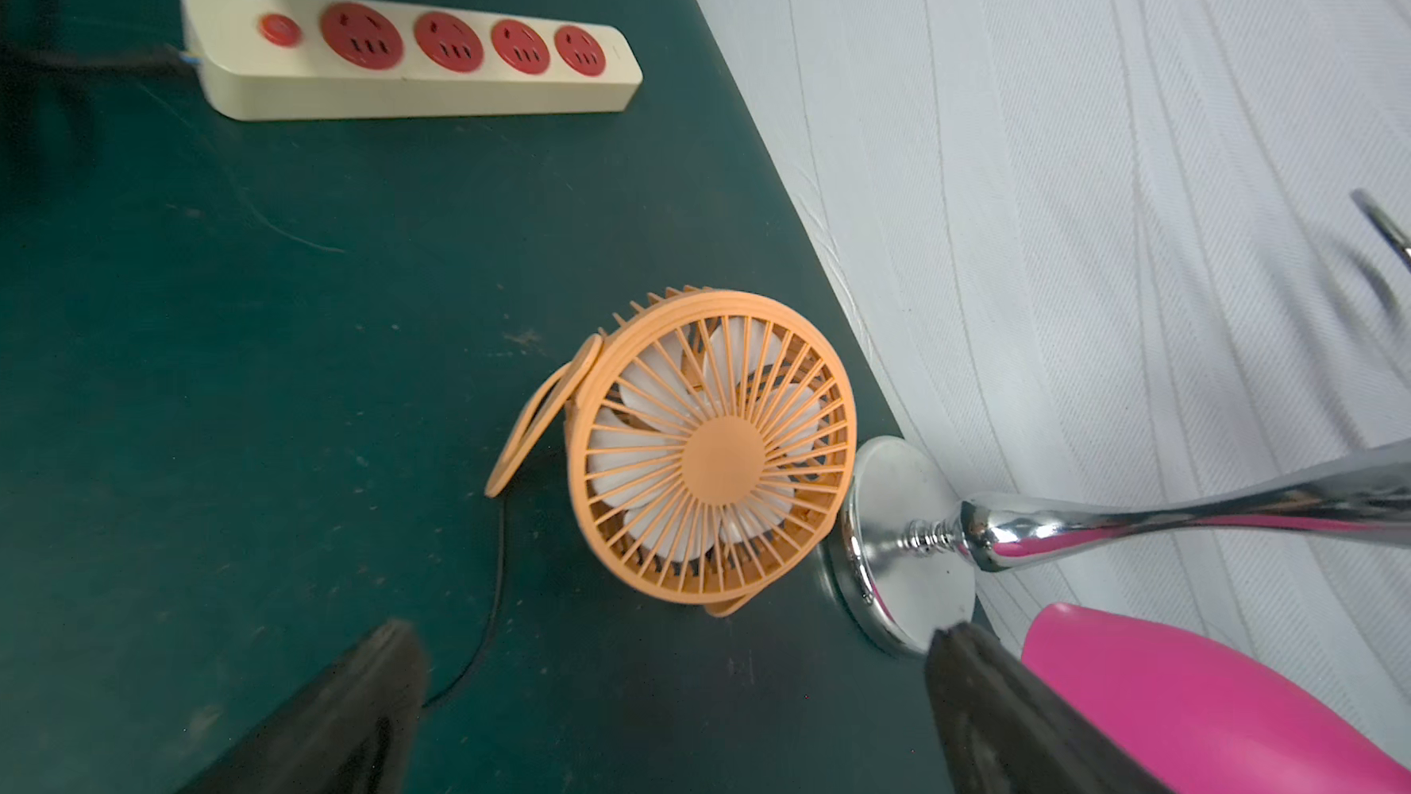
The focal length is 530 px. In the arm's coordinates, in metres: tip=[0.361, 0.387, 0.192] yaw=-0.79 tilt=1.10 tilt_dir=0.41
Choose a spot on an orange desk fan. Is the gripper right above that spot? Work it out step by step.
Orange desk fan: pixel (704, 400)
Going straight down, the gripper lands at: (417, 665)
Offset right in the picture ≈ 0.077 m
Offset up in the picture ≈ 0.096 m
Picture right, in the arm's axes = (cos(yaw), sin(yaw)) = (cos(-0.79), sin(-0.79)) = (0.704, -0.710)
Picture up, in the arm's axes = (-sin(yaw), cos(yaw)) = (0.710, 0.704)
Move = offset right × picture right + offset up × picture up = 0.077 × (0.704, -0.710) + 0.096 × (0.710, 0.704) = (0.122, 0.013) m
Target = tip + move = (0.361, 0.387) + (0.122, 0.013) = (0.483, 0.400) m
Distance to move = √(0.122² + 0.013²) = 0.123 m
Lined up (within 0.02 m)? 0.123 ≥ 0.02, so no
